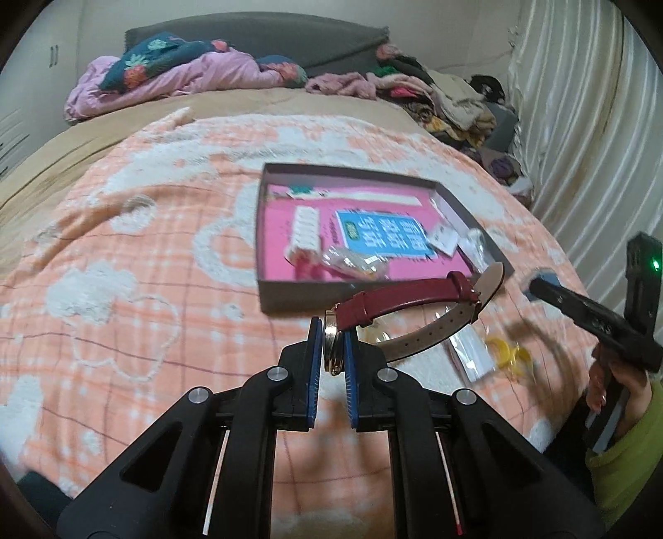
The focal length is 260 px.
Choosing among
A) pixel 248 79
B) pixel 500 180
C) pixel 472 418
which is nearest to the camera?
pixel 472 418

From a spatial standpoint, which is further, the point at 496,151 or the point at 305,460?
the point at 496,151

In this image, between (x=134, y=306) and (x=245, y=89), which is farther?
(x=245, y=89)

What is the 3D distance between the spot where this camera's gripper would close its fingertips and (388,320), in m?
0.121

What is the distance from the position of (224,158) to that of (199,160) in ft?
0.158

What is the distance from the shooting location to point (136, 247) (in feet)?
0.775

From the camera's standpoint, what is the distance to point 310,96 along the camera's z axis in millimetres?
1066

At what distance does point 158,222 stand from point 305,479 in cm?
31.5

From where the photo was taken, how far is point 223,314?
20.1 cm

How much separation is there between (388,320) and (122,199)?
0.369 meters

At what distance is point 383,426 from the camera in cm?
6.3

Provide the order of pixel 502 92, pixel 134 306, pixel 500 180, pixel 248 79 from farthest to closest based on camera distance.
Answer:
pixel 502 92 > pixel 500 180 > pixel 248 79 > pixel 134 306

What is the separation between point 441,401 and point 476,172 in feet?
2.529

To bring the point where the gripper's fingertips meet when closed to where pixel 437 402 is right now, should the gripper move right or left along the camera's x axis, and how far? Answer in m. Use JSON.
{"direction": "right", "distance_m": 0.034}

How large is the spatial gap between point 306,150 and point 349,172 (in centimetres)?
16.0

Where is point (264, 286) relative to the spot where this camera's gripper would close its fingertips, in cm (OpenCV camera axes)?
(-5.1, -1.7, 6.2)

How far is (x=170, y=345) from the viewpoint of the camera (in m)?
0.169

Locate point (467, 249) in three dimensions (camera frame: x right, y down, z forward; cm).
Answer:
(18.4, -1.9, 31.1)

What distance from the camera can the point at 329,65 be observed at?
152.5cm

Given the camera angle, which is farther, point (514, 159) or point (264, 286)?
point (514, 159)

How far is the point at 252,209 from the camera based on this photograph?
31.5cm

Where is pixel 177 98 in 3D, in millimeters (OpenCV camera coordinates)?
(-767, -830, 907)

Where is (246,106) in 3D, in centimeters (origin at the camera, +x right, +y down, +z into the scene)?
(-31.4, -58.9, 78.6)

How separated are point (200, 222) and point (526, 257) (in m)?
0.524

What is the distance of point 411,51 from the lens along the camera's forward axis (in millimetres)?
1523

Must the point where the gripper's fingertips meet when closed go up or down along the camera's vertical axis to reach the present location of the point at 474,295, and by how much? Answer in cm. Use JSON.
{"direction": "up", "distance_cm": 2.0}

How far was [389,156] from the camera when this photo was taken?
57.1 centimetres
